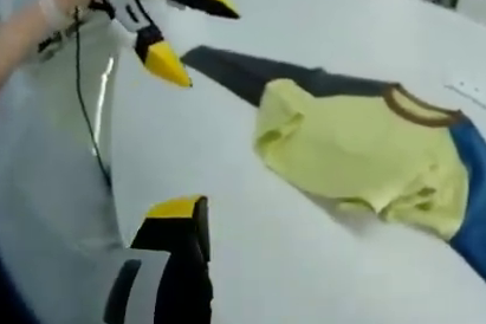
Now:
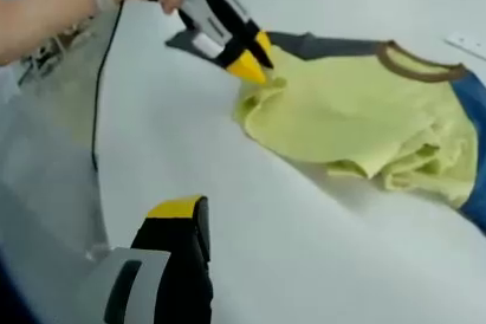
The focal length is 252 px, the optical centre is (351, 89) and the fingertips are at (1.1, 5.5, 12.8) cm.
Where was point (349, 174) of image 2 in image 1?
[358, 207]
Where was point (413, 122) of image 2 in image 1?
[413, 163]
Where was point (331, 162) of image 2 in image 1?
[344, 198]
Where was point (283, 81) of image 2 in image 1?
[301, 116]
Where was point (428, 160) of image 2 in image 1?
[425, 200]
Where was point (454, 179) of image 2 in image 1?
[445, 215]
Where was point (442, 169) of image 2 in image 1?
[436, 207]
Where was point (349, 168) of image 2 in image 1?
[359, 203]
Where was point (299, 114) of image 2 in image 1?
[313, 149]
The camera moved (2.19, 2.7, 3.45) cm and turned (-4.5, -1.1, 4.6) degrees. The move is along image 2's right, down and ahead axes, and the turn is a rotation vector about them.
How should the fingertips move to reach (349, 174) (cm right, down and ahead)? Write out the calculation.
Match in image 1: (358, 207)
Lens distortion: small
With the camera's turn undone = (358, 207) rotated by (4.5, 1.1, -4.6) degrees = (371, 183)
Disparity in x = 371 - 349 = 22 px
Pixels from centre = 371 - 351 = 20 px
Depth = (focal length × move right - pixels from centre × move ahead) / disparity = (252 × 2.19 - 20 × 3.45) / 22 = (551.88 - 69) / 22 = 482.88 / 22 = 21.9 cm
Right of the camera ≈ -0.2 cm
Down from the camera ≈ 7.8 cm
From the fingertips = (right, down, depth) - fingertips = (-0.2, 7.8, 21.9) - (1.1, 5.5, 12.8) = (-1.3, 2.3, 9.1) cm
If I closed now, would that point be between the fingertips? no
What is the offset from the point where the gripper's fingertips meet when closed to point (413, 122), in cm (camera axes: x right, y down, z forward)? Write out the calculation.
Match in image 1: (413, 163)
Lens distortion: too large to triangulate
Depth by eye ≈ 25.7 cm
Right of the camera ≈ 6.5 cm
Down from the camera ≈ 3.4 cm
From the fingertips = (right, down, depth) - fingertips = (6.5, 3.4, 25.7) - (1.1, 5.5, 12.8) = (5.4, -2.1, 12.9) cm
If I closed now, would that point be between the fingertips? no
